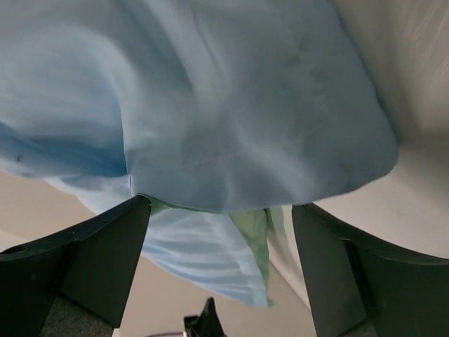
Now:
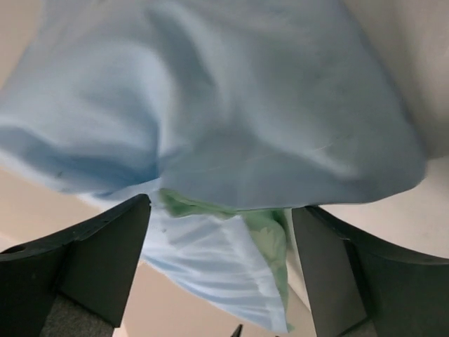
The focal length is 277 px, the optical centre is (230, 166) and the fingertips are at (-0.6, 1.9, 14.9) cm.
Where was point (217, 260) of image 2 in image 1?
[196, 241]
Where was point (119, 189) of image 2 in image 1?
[87, 174]
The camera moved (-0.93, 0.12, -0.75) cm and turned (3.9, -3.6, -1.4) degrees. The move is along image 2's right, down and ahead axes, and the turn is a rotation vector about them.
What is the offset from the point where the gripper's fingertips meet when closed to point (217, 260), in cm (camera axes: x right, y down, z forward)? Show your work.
Same point in image 1: (196, 241)
Lens distortion: small
Corrected for the turn = (196, 241) rotated by (-3.9, 3.6, 1.4) degrees = (211, 260)
Disparity in x = 211 − 217 = -6 px, too small to triangulate
Depth ≈ 33.9 cm
Right of the camera = (x − centre x) × depth ÷ focal length = (217 − 230) × 33.9 ÷ 277 = -1.6 cm
Down from the camera = (y − centre y) × depth ÷ focal length = (260 − 166) × 33.9 ÷ 277 = 11.5 cm
Offset = (right, down, depth) − fingertips = (-1.6, 11.5, 33.9) − (-0.6, 1.9, 14.9) = (-1.0, 9.6, 19.0) cm
Would the fingertips close on that exact spot? no
